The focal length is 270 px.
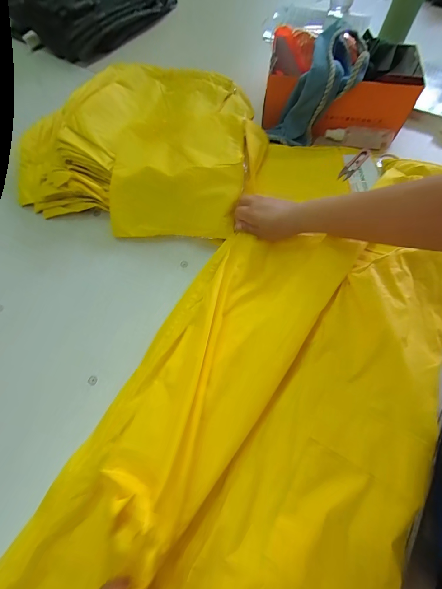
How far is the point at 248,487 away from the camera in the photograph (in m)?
0.332

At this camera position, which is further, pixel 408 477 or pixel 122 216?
pixel 122 216

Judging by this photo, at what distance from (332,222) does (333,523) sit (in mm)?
382

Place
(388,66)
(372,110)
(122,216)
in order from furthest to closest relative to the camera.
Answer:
(388,66) > (372,110) > (122,216)

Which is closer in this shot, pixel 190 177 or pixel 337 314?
pixel 337 314

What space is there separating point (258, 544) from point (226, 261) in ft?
1.210

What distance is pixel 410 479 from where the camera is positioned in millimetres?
322

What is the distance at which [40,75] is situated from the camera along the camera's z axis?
71.8cm

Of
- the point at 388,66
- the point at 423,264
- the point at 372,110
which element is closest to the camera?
the point at 423,264

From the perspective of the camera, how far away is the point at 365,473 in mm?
331

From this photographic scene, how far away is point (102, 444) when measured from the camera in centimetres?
35.6

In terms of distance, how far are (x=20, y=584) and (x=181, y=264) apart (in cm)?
46.6

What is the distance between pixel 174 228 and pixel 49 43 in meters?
0.763

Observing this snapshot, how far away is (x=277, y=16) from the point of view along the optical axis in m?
0.850

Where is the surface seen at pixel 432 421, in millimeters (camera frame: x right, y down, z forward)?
(274, 164, 344)

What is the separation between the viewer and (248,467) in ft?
1.127

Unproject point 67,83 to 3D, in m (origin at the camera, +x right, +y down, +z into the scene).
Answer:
(-0.413, -0.566, 0.714)

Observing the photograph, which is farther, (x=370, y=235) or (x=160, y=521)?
(x=370, y=235)

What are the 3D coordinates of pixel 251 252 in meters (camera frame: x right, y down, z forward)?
(0.049, -0.069, 0.436)

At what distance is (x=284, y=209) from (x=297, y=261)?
0.273 feet

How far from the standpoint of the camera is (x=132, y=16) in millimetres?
748

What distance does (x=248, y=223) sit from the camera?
452 millimetres

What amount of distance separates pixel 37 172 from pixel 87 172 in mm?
114
